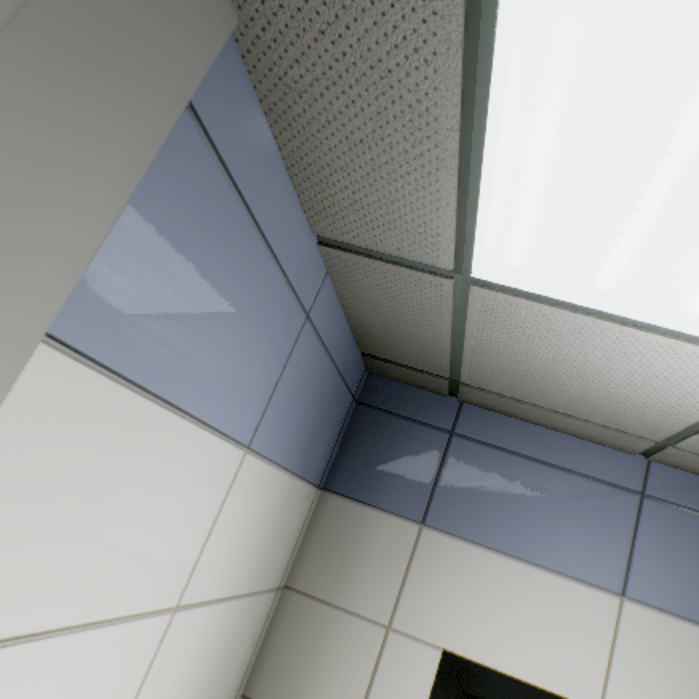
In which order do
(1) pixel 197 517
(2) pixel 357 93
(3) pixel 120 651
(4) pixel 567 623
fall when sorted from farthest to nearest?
(4) pixel 567 623 > (1) pixel 197 517 > (3) pixel 120 651 > (2) pixel 357 93

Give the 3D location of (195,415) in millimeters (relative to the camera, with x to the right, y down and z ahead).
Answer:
(-383, 171, 1348)

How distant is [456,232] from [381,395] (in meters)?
1.56

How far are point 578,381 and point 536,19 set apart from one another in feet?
4.71

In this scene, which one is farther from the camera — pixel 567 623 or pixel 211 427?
pixel 567 623

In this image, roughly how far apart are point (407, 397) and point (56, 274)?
84.9 inches

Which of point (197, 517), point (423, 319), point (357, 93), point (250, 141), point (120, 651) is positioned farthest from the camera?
point (423, 319)

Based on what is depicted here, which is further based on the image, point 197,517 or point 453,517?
point 453,517

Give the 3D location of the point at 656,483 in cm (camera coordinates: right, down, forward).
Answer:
(155, 68, 240)

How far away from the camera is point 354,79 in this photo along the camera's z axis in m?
1.05

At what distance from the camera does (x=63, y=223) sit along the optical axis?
31.9 inches

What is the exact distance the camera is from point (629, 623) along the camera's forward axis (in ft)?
7.22

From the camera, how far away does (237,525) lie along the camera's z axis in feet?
5.87

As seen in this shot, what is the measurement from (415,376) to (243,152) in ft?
5.39

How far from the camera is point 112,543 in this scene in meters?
1.18

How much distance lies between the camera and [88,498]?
1067mm

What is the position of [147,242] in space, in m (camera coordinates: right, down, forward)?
(-0.37, -0.20, 1.02)

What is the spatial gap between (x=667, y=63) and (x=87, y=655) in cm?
163

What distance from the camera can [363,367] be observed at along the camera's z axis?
2.78 meters

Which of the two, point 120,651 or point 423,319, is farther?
point 423,319

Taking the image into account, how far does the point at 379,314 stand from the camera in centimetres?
207

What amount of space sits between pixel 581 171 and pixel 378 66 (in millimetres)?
451

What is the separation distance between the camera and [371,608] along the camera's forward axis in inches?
95.7
